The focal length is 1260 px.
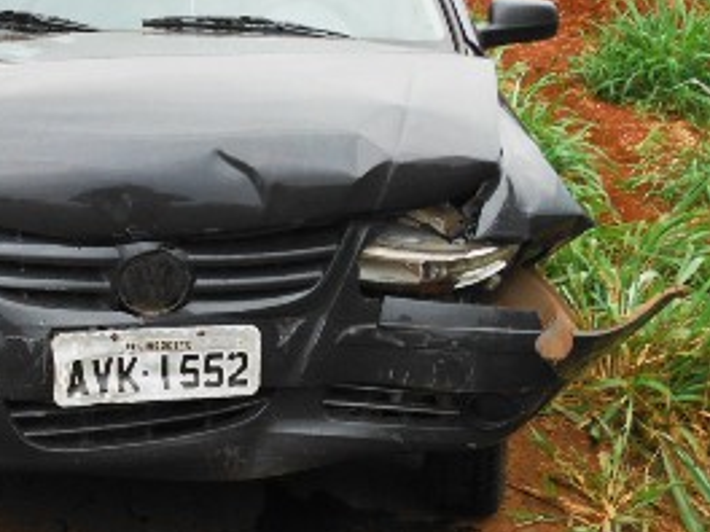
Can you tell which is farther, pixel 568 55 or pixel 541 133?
pixel 568 55

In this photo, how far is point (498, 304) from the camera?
2.74m

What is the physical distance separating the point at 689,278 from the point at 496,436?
75.7 inches

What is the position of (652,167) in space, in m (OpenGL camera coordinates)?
(1.45, 0.48, -6.39)

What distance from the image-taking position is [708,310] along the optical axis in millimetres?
3929

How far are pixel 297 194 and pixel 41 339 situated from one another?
0.58 m

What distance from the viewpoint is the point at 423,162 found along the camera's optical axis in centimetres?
266

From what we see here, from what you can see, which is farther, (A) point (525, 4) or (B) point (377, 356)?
(A) point (525, 4)

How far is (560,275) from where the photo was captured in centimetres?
445

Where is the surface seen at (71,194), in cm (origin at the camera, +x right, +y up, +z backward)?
(-56, 14, -245)

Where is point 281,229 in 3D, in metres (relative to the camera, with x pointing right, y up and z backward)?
(-0.15, 0.07, -2.54)

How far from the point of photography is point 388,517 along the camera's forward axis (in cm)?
329

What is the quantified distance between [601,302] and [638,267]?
354mm

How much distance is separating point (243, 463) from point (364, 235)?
540 mm

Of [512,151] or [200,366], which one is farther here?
[512,151]

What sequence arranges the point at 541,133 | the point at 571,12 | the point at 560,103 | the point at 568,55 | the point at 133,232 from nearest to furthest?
the point at 133,232 < the point at 541,133 < the point at 560,103 < the point at 568,55 < the point at 571,12

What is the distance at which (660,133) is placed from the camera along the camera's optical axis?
7009 millimetres

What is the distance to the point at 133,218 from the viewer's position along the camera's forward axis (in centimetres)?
245

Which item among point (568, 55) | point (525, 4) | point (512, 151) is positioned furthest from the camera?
point (568, 55)

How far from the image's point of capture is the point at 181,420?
261 cm

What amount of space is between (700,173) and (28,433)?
4206mm

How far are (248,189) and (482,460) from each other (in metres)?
1.02

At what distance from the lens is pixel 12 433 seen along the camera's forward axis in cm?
252
